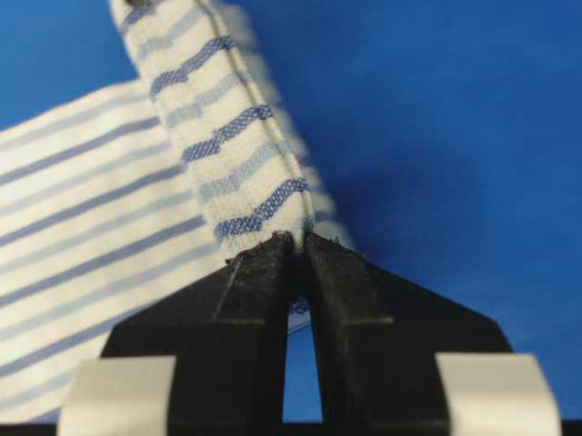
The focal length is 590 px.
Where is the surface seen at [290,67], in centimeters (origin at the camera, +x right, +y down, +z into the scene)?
(0.2, -7.6, 27.9)

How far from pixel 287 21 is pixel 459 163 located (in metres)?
0.107

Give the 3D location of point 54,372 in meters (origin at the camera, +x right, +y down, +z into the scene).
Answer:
(-0.092, 0.057, 0.234)

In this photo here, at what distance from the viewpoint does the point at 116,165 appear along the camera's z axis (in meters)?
0.260

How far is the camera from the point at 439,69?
274 mm

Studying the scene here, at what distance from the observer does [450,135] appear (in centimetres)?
26.6

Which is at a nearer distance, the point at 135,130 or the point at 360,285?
the point at 360,285

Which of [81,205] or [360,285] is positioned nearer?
[360,285]

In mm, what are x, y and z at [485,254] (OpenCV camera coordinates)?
(83, 11, 247)

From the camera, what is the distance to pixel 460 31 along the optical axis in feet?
0.914

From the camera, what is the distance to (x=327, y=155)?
10.48 inches

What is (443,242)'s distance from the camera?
250 mm

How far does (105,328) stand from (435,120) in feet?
0.553

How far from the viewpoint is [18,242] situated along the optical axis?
0.825 ft

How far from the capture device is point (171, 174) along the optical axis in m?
0.256

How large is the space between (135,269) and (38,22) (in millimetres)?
142

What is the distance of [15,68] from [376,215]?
0.185 meters

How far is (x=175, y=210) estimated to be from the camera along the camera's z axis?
0.251 meters

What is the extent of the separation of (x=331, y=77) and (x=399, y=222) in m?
0.077

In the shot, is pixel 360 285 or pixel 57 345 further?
pixel 57 345

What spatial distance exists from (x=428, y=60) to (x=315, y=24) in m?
0.057
